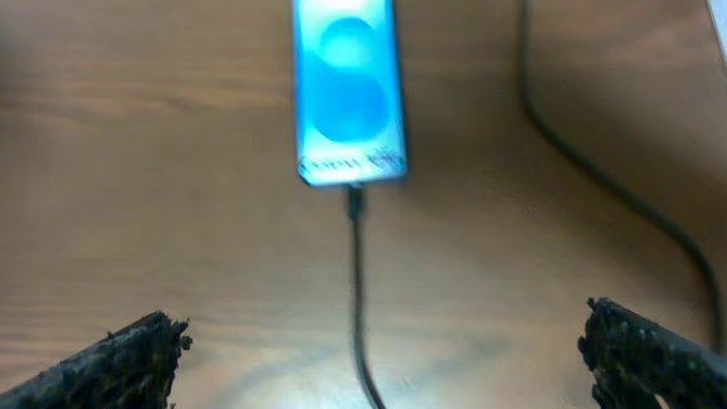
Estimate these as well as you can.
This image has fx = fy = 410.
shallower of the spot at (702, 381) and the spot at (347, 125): The spot at (702, 381).
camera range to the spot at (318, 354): 267 millimeters.
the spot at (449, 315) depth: 261 millimeters.
